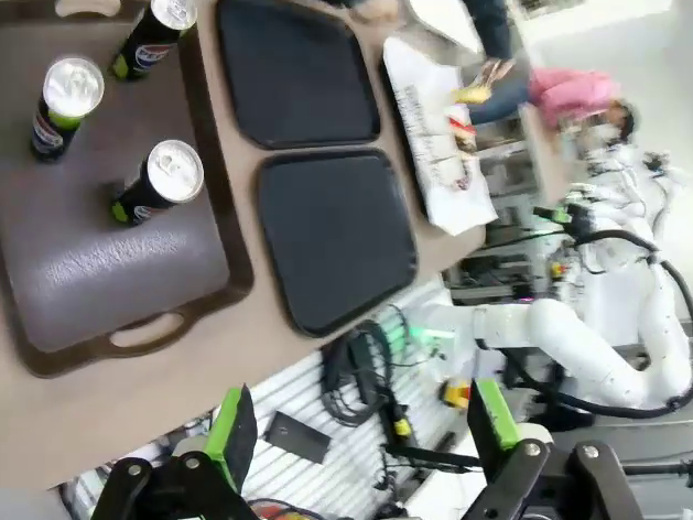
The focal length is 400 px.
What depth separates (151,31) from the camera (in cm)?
29.8

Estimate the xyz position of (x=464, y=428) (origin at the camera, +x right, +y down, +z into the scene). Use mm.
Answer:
(381, 540, 1166)

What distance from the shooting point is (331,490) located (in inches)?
29.39

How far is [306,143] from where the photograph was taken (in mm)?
590

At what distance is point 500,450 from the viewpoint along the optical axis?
9.2 centimetres

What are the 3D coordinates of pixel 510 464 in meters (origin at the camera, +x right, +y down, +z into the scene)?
(0.039, 0.048, 0.080)

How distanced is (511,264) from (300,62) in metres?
2.68

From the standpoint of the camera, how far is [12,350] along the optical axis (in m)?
0.26

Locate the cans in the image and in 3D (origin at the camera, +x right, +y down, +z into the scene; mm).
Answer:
(163, 182), at (-145, -63, 291)

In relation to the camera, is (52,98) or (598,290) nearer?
(52,98)

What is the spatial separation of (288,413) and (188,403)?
1.056ft

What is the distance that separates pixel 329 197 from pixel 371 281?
0.16m

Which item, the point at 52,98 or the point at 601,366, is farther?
the point at 601,366

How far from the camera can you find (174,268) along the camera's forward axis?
1.349ft

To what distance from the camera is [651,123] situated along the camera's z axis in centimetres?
262.8

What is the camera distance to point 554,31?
2.81 meters

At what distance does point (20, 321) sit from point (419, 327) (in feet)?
3.15

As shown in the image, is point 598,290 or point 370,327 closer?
point 370,327
